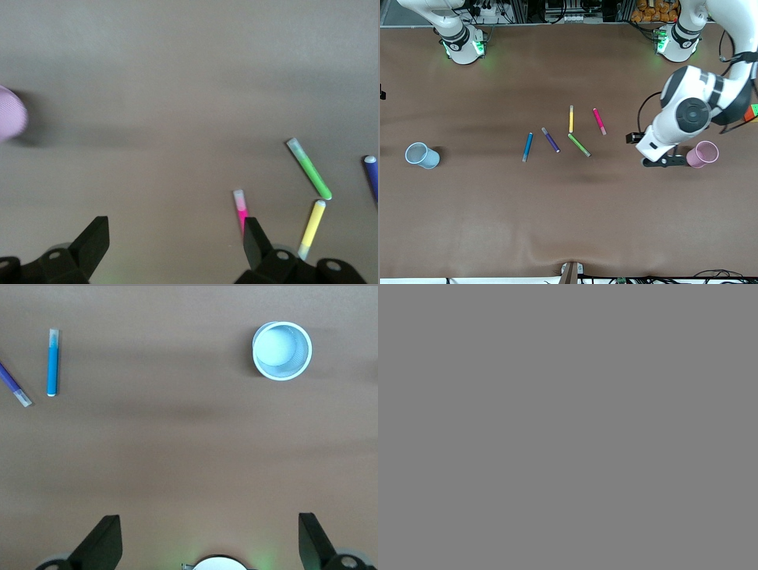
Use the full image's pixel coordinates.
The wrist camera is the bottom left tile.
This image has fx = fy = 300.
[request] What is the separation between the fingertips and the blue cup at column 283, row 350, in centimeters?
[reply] 43.0
